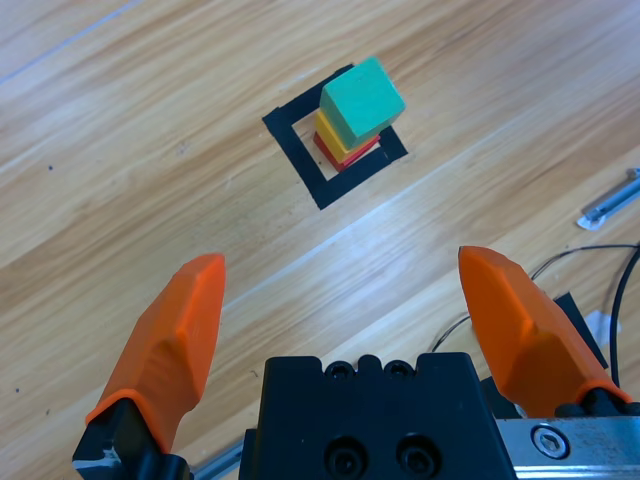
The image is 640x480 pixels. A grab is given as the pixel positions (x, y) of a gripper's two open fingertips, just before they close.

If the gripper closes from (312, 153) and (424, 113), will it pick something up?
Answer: Yes

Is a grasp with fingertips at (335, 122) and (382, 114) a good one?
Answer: No

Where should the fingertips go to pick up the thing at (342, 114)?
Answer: [[305, 83], [412, 128]]

